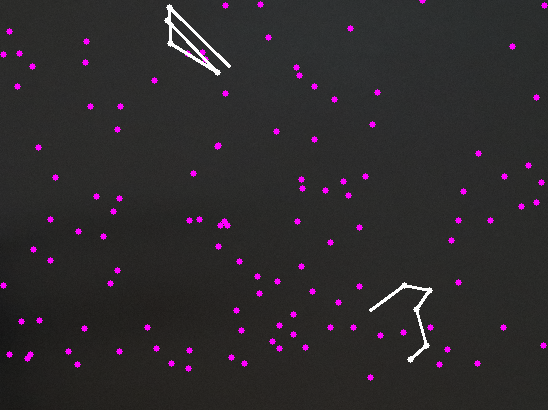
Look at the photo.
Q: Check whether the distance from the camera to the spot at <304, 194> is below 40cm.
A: No.
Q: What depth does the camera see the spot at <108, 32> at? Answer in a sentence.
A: In camera coordinates, the spot at <108, 32> has a depth of 59.1cm.
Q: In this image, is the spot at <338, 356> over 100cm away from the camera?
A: No.
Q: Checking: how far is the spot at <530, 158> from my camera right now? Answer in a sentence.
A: The spot at <530, 158> lies at roughly 63.9cm from the camera.
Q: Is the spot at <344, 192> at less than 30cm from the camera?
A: No.
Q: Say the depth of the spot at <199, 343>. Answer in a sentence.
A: The distance from the camera to the spot at <199, 343> is 65.4cm.
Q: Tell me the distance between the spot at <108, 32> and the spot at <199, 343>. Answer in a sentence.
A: The 3D distance between the spot at <108, 32> and the spot at <199, 343> comes to 34.9cm.
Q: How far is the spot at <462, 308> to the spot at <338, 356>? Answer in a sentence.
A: The distance of the spot at <462, 308> from the spot at <338, 356> is about 14.6cm.
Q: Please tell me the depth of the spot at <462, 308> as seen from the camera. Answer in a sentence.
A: The estimated depth of the spot at <462, 308> from the camera is 66.3cm.
